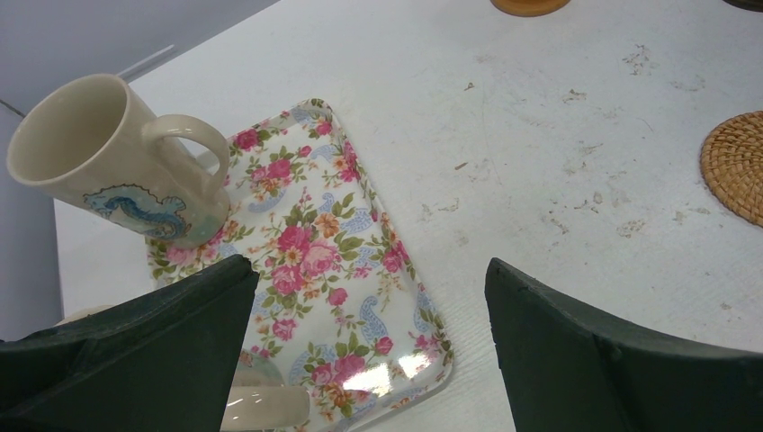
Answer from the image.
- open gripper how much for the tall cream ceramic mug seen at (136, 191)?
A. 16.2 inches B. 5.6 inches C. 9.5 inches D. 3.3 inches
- D
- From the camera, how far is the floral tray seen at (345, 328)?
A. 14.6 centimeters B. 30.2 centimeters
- B
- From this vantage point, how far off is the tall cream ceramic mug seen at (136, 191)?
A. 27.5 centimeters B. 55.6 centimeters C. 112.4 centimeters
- A
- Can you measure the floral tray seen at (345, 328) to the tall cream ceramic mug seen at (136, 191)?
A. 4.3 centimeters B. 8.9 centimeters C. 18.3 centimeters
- C
